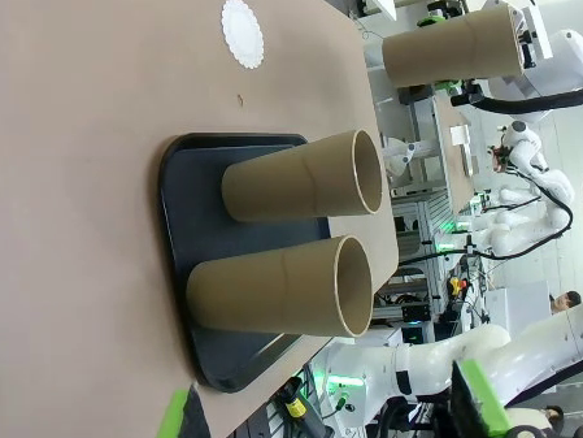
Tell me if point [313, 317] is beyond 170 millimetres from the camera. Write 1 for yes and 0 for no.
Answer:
1
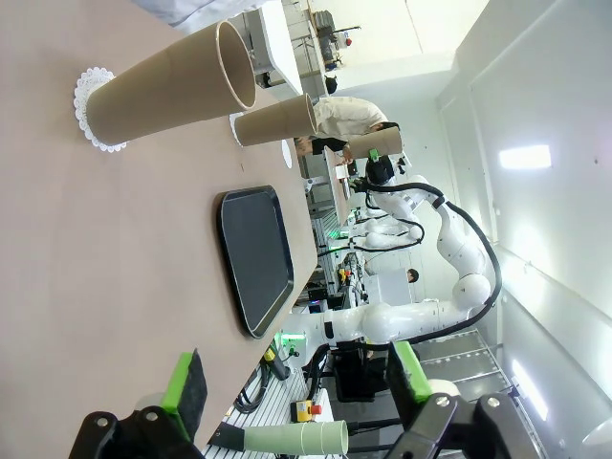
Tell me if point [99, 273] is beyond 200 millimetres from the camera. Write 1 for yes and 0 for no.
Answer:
1
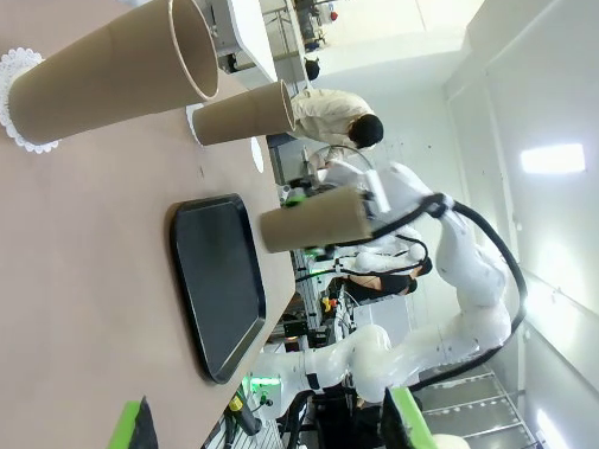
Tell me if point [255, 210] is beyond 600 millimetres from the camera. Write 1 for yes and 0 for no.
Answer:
1
